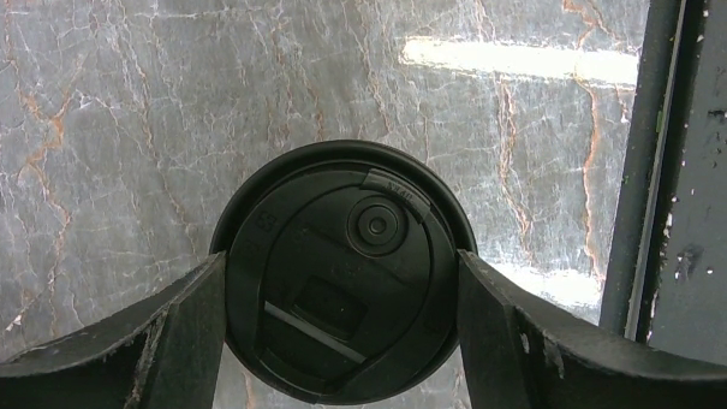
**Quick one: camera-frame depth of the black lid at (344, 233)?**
roughly 14 cm

